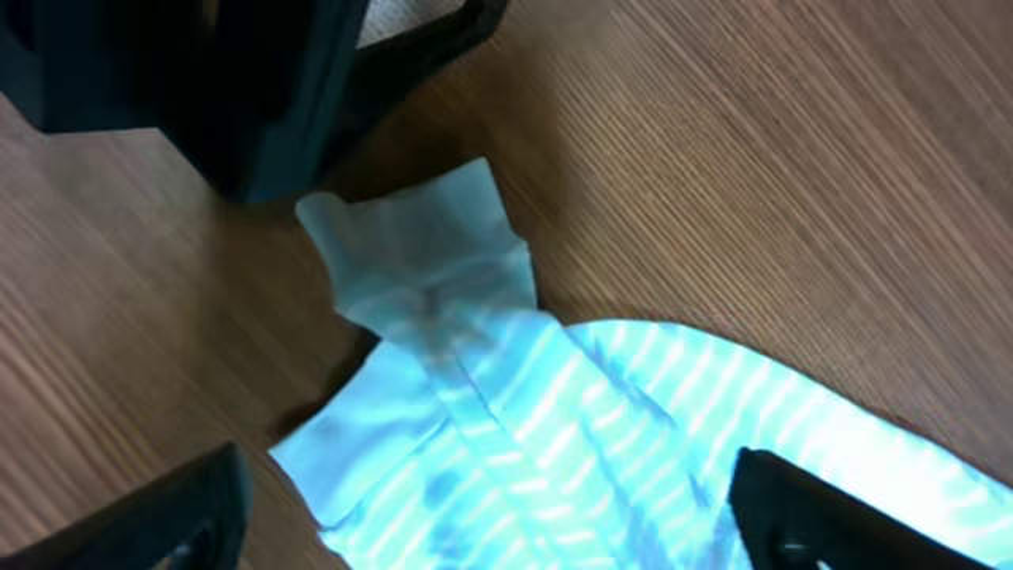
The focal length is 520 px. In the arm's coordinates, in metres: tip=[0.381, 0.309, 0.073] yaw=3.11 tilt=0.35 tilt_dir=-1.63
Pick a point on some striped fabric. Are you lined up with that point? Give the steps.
Striped fabric: at (526, 440)
Where the gripper would land: (500, 386)
Gap right in the image ≈ 0.009 m
Gap up in the image ≈ -0.017 m
Image right, in the arm's axes = (cos(yaw), sin(yaw)) = (cos(3.11), sin(3.11)) = (-1.000, 0.032)
Image up, in the arm's axes = (-sin(yaw), cos(yaw)) = (-0.032, -1.000)
Move = gap right × image right + gap up × image up = 0.009 × (-1.000, 0.032) + (-0.017) × (-0.032, -1.000) = (-0.008, 0.017) m
Goal = tip + move = (0.381, 0.309) + (-0.008, 0.017) = (0.373, 0.326) m
Distance to move = √((-0.008)² + 0.017²) = 0.019 m
Lined up (within 0.02 m)? 0.019 < 0.02, so yes
